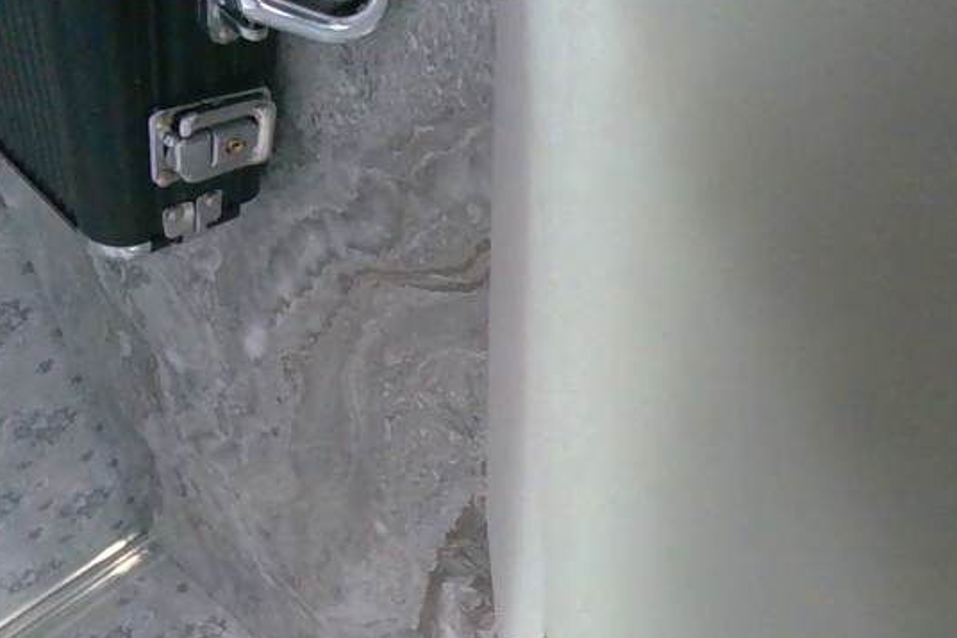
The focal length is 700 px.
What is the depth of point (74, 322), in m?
0.496
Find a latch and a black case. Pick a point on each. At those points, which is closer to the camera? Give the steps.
Latch: at (204, 140), depth ≈ 20.6 cm
Black case: at (81, 54), depth ≈ 17.5 cm
Comparison: 17.5 < 20.6
Answer: black case
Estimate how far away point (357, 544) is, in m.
0.402
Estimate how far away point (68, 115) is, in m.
0.192
